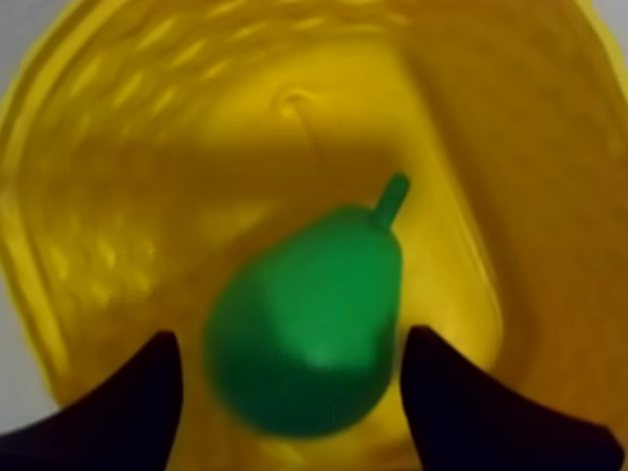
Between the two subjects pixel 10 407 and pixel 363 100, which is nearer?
pixel 363 100

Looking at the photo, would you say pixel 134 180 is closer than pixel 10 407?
Yes

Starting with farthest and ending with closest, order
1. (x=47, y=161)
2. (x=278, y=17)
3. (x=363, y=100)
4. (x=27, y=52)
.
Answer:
(x=27, y=52) > (x=363, y=100) > (x=278, y=17) > (x=47, y=161)

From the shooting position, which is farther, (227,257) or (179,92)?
(227,257)

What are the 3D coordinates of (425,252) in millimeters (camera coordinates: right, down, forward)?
(52, 8, 226)

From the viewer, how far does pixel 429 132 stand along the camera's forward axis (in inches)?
8.75

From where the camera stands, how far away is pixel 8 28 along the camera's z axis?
27.5cm

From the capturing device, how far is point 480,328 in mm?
222

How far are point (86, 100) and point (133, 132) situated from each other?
3.3 centimetres

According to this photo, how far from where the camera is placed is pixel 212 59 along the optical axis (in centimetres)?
20.8

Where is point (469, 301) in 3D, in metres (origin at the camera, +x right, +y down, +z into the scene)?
(0.073, 0.031, 0.223)

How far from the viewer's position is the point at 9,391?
28.7 cm

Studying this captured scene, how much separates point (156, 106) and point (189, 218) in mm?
56

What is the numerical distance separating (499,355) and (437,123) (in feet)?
0.372

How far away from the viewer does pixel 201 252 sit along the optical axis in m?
0.233

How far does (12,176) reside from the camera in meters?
0.154

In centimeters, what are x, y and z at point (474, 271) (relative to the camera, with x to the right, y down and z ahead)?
(7.5, 1.7, 22.3)

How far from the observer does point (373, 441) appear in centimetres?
22.9

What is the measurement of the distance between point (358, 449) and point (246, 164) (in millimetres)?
152

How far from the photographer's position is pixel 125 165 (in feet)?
0.676

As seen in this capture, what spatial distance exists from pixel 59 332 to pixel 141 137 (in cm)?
9.6

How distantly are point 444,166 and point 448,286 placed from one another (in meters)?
0.056

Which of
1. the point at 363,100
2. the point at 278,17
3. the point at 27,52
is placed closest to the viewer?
the point at 278,17
